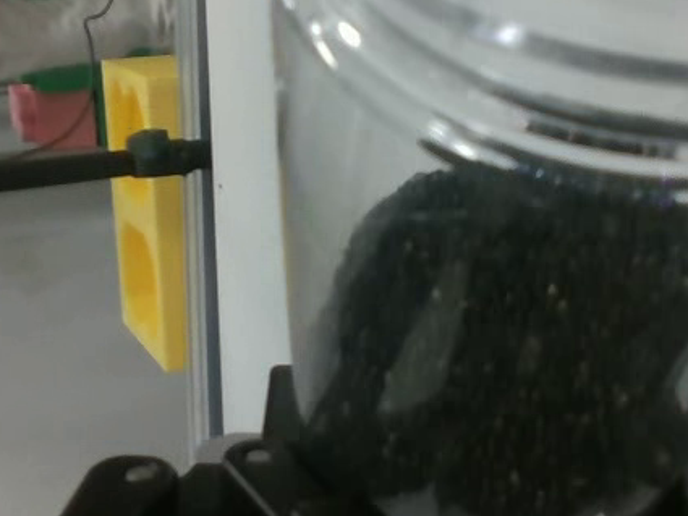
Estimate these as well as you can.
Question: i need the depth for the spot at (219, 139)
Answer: Somewhere near 27.4 in.

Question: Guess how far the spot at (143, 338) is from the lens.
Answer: Approximately 40.0 in.

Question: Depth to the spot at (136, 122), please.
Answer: Looks like 38.2 in.

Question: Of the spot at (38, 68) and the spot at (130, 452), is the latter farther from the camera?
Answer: No

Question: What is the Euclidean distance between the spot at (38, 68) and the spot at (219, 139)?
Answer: 54.6 in

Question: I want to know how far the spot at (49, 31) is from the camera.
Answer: Roughly 75.3 in.

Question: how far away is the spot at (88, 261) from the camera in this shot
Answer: About 68.3 in from the camera.

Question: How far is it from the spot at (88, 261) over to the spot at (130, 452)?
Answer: I get 25.7 in.

